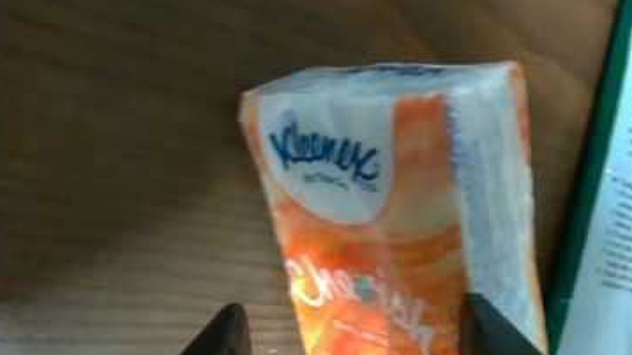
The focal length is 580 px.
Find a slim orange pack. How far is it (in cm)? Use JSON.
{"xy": [389, 143], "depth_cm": 9.6}
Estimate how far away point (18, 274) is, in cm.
10.4
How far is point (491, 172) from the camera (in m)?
0.098
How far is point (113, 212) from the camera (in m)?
0.113
